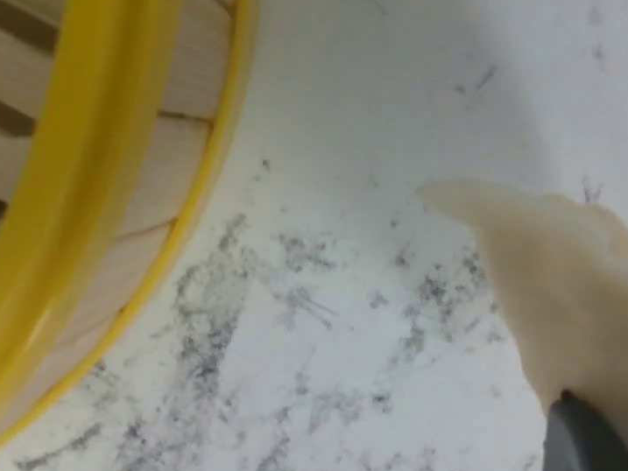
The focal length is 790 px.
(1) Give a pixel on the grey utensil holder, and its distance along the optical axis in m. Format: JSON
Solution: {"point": null, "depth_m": null}
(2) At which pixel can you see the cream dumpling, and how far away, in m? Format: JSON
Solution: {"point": [596, 305], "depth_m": 0.11}
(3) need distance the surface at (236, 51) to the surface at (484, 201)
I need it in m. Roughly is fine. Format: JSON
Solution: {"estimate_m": 0.05}
